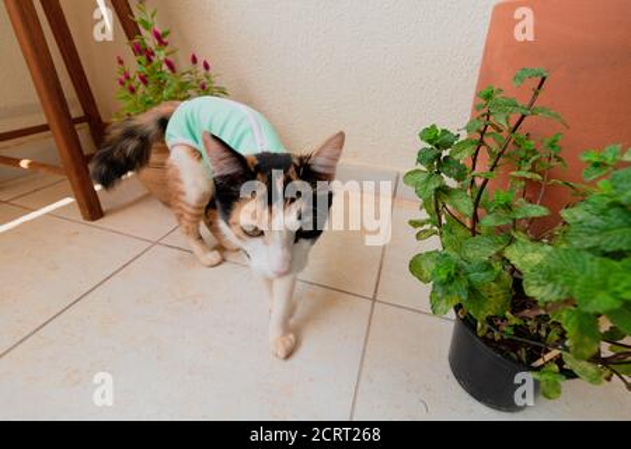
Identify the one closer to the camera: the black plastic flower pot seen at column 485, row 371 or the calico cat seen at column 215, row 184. the black plastic flower pot
